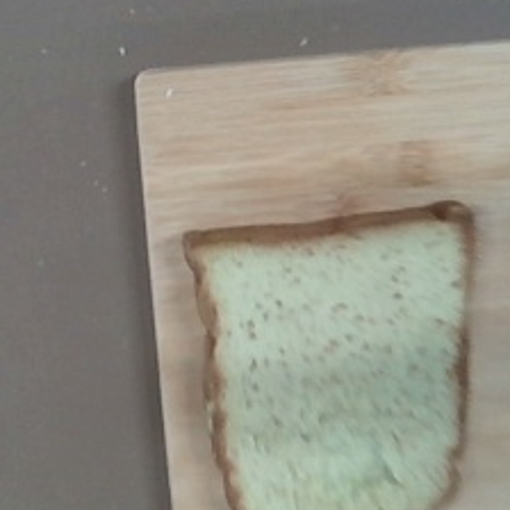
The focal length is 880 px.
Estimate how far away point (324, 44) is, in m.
0.36
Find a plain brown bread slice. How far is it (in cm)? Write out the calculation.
Pixel: (333, 319)
Opposite edges: (205, 391), (466, 361)
Size in pixels = √((466 - 205)² + (391 - 361)²) = 263 px
Physical size ≈ 11.1 cm
Distance = focal length · physical size / size in pixels = 880 · 11.1 / 263 = 37.1 cm
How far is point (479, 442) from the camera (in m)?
0.39
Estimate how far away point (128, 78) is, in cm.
35.9
